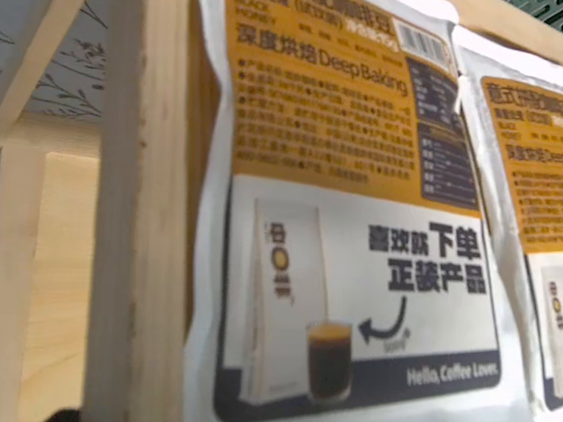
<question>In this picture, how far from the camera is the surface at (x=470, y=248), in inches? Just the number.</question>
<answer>5.0</answer>
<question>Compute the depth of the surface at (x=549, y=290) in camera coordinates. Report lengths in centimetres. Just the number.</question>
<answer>14.5</answer>
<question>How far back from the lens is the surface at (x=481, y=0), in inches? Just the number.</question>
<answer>6.9</answer>
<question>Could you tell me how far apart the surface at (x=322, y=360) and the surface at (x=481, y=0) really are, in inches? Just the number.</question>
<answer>5.3</answer>
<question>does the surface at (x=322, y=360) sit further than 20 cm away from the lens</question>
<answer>no</answer>
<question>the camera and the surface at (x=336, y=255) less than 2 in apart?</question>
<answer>no</answer>
